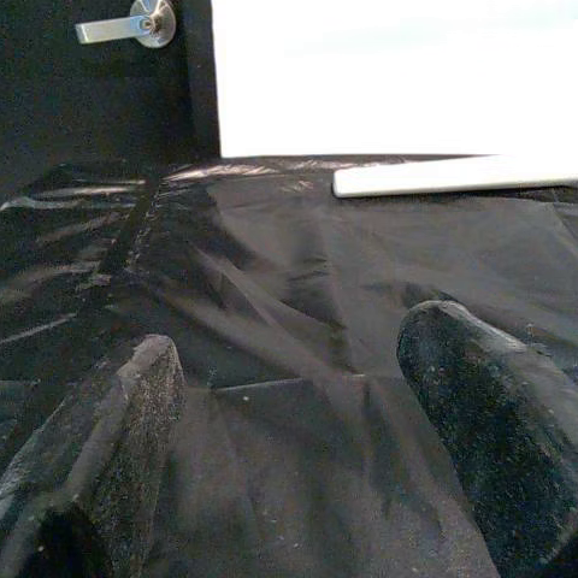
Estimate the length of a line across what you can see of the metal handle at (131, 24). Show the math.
True size ≈ 12.4 cm
Edges: (77, 24), (175, 24)
Size in pixels = 175 - 77 = 98 px
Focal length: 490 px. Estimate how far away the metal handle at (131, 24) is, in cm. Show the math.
Distance = focal length · true size / size in pixels = 490 · 12.4 / 98 = 62.0 cm
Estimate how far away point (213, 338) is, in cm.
29.9
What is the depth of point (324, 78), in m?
0.56
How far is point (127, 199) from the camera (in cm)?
47.0
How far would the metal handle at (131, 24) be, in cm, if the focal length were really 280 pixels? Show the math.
Distance = focal length · true size / size in pixels = 280 · 12.4 / 98 = 35.4 cm
